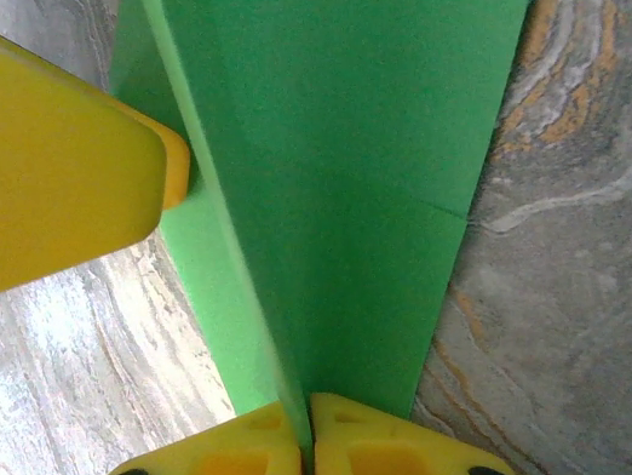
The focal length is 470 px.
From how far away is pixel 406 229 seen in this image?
0.253 ft

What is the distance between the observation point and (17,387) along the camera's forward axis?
0.176 m

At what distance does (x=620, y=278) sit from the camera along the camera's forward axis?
0.209ft

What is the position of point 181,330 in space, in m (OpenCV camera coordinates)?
(-0.034, 0.023, 0.117)

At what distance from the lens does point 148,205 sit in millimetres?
61

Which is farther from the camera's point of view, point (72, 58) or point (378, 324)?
point (72, 58)

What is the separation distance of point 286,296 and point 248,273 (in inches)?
0.54

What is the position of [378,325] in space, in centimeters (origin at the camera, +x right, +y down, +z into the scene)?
(1.1, 1.5, 8.1)

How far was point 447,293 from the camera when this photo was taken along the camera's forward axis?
7.8 cm

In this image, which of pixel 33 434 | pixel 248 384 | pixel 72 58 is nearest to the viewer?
pixel 248 384

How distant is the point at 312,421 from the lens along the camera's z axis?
3.10 inches

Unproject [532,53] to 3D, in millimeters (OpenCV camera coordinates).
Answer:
(30, -26, 67)

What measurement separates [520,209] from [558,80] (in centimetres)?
1.8

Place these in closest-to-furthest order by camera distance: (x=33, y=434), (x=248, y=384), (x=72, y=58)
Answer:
(x=248, y=384) → (x=72, y=58) → (x=33, y=434)

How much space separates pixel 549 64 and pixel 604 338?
0.127 feet

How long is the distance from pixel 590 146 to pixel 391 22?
34mm

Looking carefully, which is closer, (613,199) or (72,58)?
(613,199)

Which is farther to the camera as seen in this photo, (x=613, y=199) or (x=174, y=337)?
(x=174, y=337)

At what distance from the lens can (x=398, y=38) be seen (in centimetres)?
7.2

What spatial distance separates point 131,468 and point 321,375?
0.117 feet

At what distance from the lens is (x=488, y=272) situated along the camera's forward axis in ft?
0.241

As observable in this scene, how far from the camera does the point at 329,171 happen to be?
0.081 m

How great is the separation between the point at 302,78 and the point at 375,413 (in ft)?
0.190
